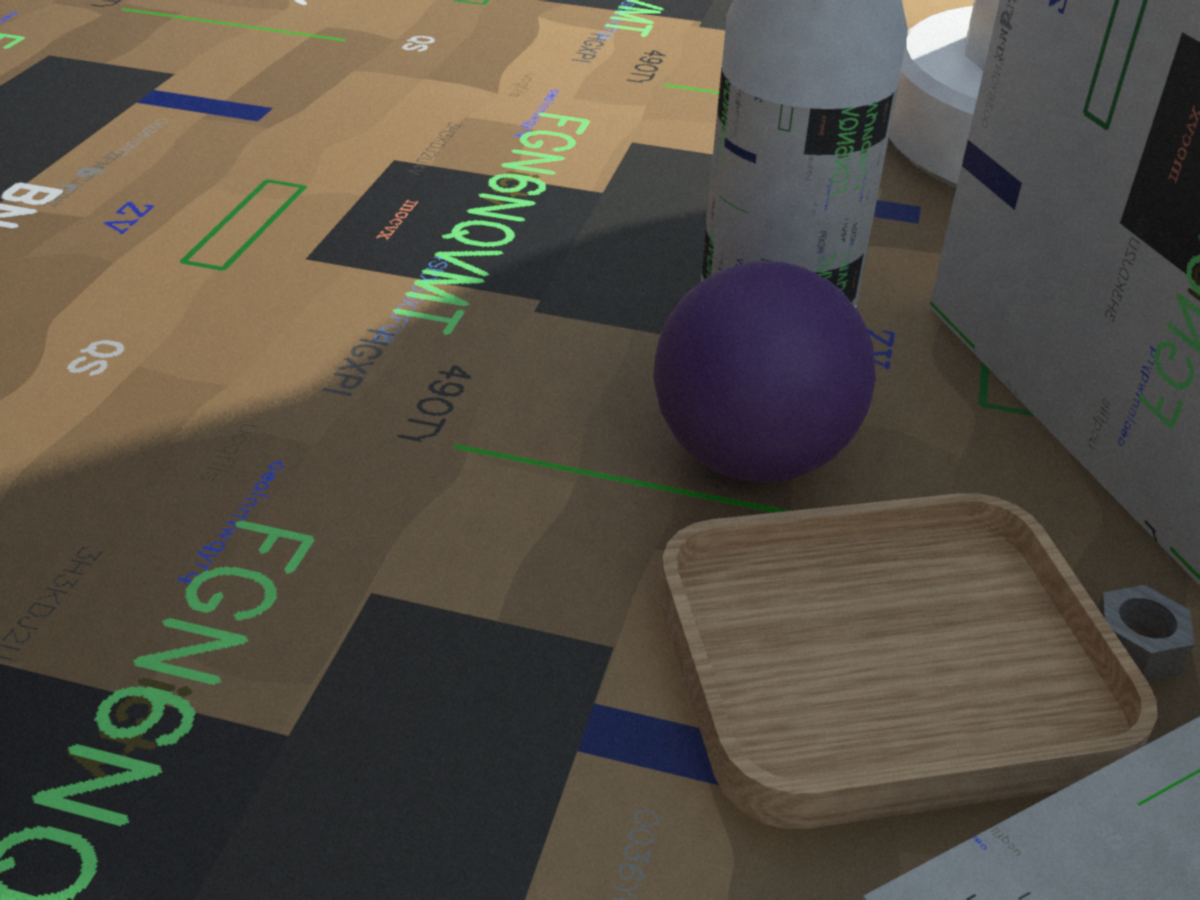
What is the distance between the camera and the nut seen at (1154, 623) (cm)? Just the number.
29.8

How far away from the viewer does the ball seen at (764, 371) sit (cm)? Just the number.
30.1

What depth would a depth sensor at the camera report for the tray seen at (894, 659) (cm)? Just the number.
28.8

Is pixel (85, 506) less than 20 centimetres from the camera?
Nope.

